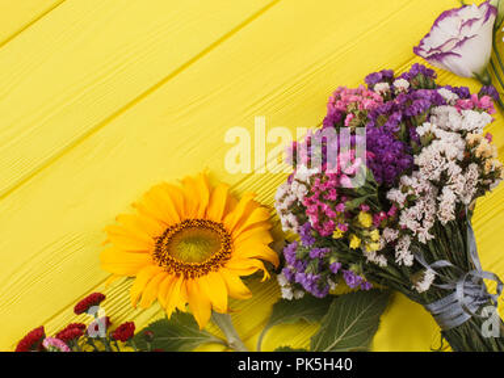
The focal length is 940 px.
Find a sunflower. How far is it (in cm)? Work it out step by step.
Location: (189, 247)
Endpoints: (101, 259), (271, 236)
Size in pixels = √((271 − 101)² + (259 − 236)²) = 172 px
Physical size ≈ 15.7 cm
Distance from the camera = focal length × physical size / size in pixels = 940 × 15.7 / 172 = 85.8 cm
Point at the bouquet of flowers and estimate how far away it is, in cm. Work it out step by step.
Location: (397, 201)
Endpoints: (365, 80), (454, 348)
Size in pixels = √((454 − 365)² + (348 − 80)²) = 282 px
Physical size ≈ 23.5 cm
Distance from the camera = focal length × physical size / size in pixels = 940 × 23.5 / 282 = 78.3 cm
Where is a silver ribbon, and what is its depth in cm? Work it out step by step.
Location: (462, 289)
Endpoints: (450, 328), (469, 218)
Size in pixels = √((469 − 450)² + (328 − 218)²) = 112 px
Physical size ≈ 9.6 cm
Distance from the camera = focal length × physical size / size in pixels = 940 × 9.6 / 112 = 80.6 cm
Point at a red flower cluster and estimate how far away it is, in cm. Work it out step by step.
Location: (82, 334)
Endpoints: (19, 343), (152, 332)
Size in pixels = √((152 − 19)² + (343 − 332)²) = 133 px
Physical size ≈ 12.1 cm
Distance from the camera = focal length × physical size / size in pixels = 940 × 12.1 / 133 = 85.5 cm
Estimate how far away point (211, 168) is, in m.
0.93
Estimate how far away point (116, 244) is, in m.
0.86
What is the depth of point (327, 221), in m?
0.77
